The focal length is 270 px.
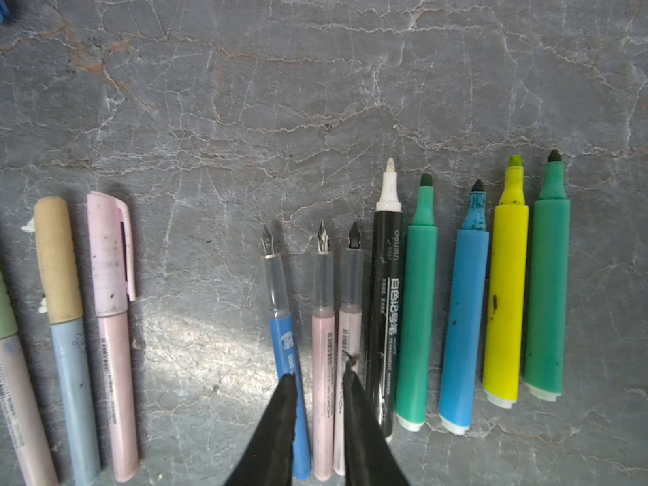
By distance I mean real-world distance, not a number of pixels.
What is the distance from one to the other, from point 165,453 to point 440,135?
220mm

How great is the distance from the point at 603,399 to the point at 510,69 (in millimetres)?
182

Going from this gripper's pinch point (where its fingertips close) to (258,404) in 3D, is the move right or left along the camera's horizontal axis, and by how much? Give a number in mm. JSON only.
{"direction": "left", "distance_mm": 32}

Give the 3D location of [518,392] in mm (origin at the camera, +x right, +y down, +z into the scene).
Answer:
(108, 78, 159)

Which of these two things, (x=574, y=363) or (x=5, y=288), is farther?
(x=574, y=363)

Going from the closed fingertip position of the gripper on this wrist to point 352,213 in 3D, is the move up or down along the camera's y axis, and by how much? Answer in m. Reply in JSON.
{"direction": "up", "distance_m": 0.063}

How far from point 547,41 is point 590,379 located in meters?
0.180

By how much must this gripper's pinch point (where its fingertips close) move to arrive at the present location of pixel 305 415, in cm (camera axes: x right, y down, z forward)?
(-0.7, 4.1, 5.7)

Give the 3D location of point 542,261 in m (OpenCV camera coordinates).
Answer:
(0.111, 0.009, 0.144)

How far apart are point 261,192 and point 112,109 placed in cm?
8.9

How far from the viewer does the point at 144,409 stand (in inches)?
5.81

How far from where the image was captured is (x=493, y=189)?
0.506 feet

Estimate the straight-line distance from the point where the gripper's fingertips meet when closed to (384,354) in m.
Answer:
0.054

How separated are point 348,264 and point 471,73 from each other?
0.397ft

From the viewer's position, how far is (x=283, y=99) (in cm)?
14.7

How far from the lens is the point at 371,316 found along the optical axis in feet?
0.462

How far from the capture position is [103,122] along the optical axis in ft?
0.464

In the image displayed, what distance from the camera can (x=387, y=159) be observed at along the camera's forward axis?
15.1 centimetres

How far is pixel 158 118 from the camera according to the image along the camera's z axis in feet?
0.469

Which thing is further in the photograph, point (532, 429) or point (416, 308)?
point (532, 429)

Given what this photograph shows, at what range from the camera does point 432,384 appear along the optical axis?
15.5cm

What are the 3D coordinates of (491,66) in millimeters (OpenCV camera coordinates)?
(93, -93, 153)

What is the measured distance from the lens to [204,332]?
0.486ft

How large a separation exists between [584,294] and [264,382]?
184 mm
